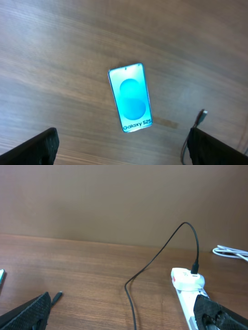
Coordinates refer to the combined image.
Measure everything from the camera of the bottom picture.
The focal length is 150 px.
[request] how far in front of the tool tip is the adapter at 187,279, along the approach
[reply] 0.209 meters.
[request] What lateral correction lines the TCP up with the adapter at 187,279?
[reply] Right by 0.149 meters.
